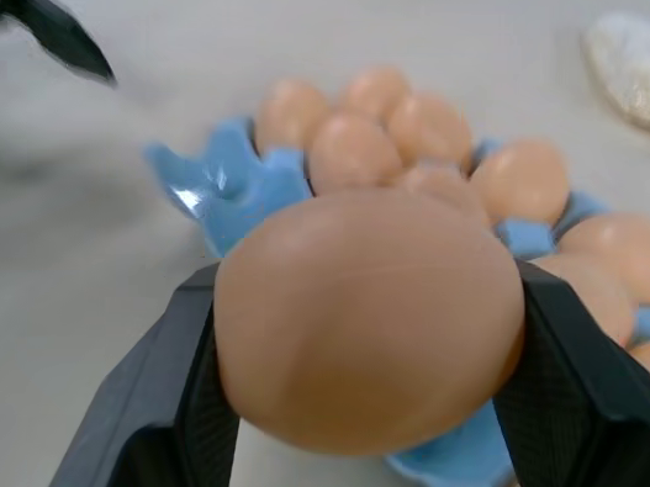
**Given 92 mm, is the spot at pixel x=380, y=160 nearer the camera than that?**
No.

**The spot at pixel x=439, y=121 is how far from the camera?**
233 mm.

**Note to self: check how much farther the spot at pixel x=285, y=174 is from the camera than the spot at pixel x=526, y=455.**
134 mm.

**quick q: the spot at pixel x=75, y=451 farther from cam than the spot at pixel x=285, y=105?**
No.

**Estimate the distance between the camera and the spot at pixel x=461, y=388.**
66 mm.

